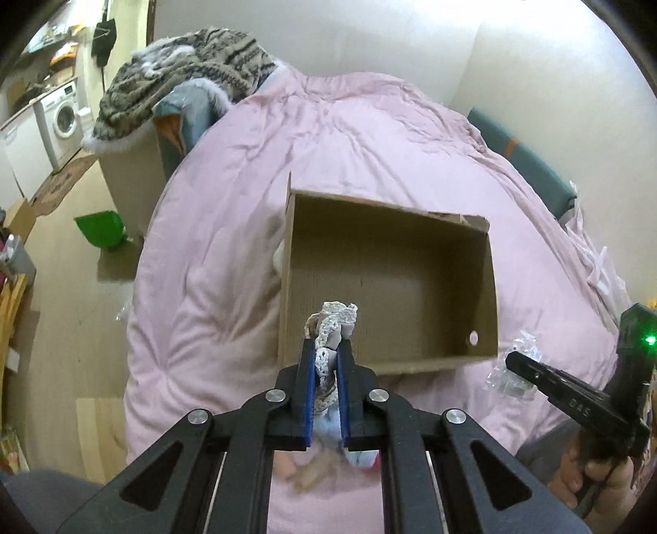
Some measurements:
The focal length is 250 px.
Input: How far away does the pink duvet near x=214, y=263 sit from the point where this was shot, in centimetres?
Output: 35.6 cm
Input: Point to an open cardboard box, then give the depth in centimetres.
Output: x=490, y=287, 30.2 cm
